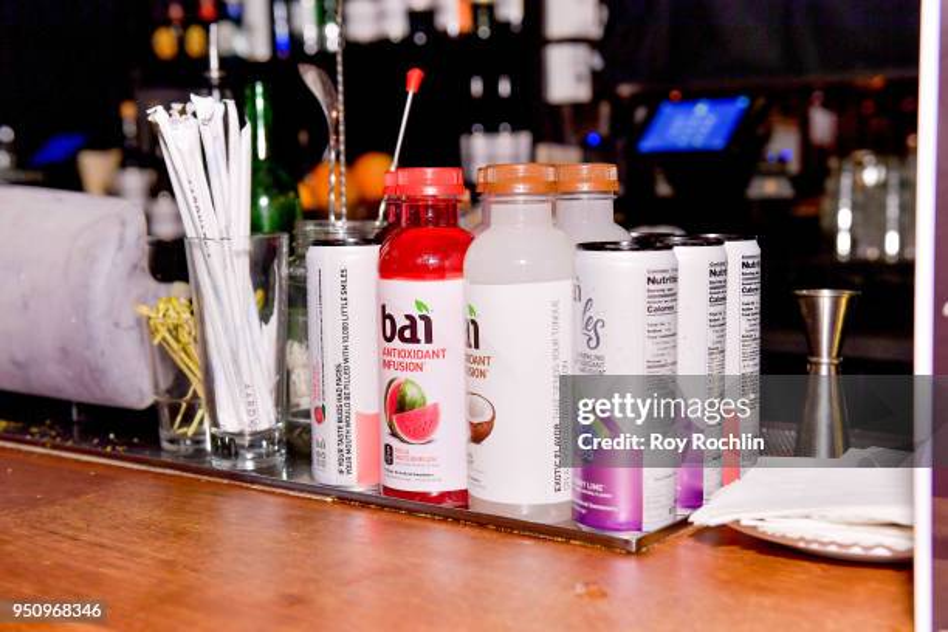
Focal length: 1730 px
Question: what depth is the white bottle with orange cap @ (518,347) at
Answer: 37.2 in.

Question: I want the one farther from the camera, the glass tumbler @ (243,346) or the purple and white can @ (623,349).
Answer: The glass tumbler.

Question: How far from the camera would you say the red bai bottle @ (425,341) is?
Answer: 39.0 in.

Question: Which of these two is further from the camera: point (124,291), point (394,307)?
Answer: Point (124,291).

Question: Tell me the distance between the white plastic straw @ (223,254) and the purple and white can @ (623,349).
Answer: 11.5 in.

Question: Estimate, in the real 3D scene, the distance from the red bai bottle @ (425,341) to the metal jigger @ (824,374).
Answer: 9.6 in.

Question: camera to the metal jigger @ (824,374) distance pls
Answer: 41.0 in.

